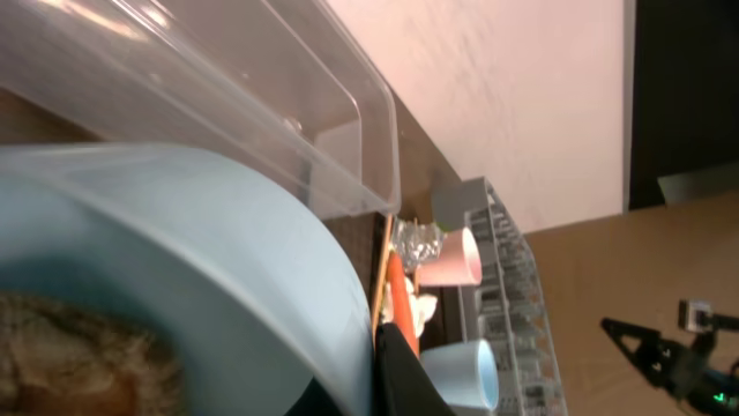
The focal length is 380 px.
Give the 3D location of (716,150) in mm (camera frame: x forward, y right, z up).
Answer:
(853, 792, 133)

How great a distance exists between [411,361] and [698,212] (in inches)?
51.07

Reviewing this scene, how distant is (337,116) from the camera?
345 mm

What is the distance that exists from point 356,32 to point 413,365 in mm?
559

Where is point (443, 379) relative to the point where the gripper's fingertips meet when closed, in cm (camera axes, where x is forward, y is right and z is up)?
(33.9, 8.5, -16.5)

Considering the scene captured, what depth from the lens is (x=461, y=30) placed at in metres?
0.55

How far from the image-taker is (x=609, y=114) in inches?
28.79

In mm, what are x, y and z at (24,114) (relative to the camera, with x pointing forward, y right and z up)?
(179, -168, 45)

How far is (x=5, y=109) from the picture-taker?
17.3cm

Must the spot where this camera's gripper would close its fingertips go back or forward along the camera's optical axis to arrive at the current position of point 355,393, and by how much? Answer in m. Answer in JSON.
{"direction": "back", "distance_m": 0.031}

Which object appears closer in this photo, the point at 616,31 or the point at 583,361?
the point at 616,31

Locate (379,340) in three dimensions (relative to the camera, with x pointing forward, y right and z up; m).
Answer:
(0.082, 0.002, -0.029)

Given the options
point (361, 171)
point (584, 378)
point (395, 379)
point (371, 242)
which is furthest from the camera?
point (584, 378)

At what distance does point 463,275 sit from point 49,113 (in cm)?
42.9

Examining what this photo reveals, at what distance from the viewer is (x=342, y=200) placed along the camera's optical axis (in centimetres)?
27.0

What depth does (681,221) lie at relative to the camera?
3.376 ft

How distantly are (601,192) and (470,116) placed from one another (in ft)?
1.76

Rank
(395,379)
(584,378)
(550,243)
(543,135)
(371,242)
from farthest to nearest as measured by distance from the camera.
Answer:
(550,243) → (584,378) → (543,135) → (371,242) → (395,379)

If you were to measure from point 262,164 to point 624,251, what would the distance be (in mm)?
1172

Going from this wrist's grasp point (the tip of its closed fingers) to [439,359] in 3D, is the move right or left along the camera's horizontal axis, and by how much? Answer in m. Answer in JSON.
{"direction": "right", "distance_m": 0.081}

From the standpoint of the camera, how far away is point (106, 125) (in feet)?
0.65

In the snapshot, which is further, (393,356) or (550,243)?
(550,243)

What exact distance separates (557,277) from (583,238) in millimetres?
146

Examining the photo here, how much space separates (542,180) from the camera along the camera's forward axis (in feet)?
3.11

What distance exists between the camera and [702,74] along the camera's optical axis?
0.65 metres

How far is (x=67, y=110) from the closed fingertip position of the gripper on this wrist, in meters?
0.20

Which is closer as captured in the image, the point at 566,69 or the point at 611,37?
the point at 611,37
